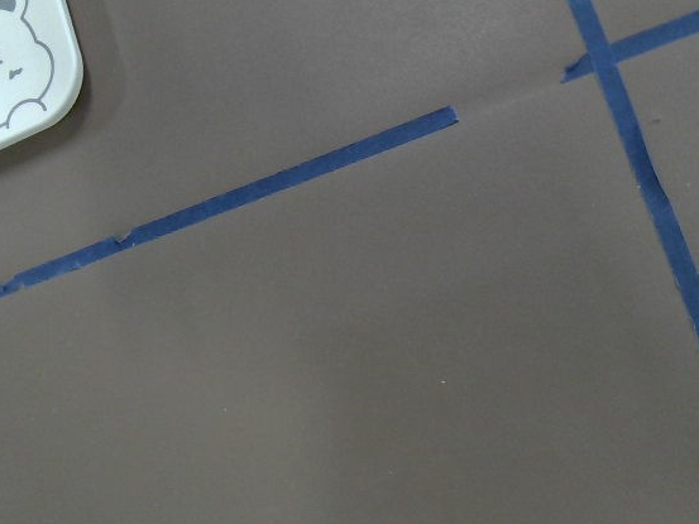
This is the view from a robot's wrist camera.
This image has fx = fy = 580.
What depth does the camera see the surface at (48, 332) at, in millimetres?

about 330 millimetres

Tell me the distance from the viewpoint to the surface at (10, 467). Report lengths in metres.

about 0.329 metres

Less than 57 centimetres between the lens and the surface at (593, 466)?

yes

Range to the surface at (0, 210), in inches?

about 13.5 inches

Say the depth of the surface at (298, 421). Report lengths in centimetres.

about 30.0 centimetres

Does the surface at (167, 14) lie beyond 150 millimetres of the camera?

yes

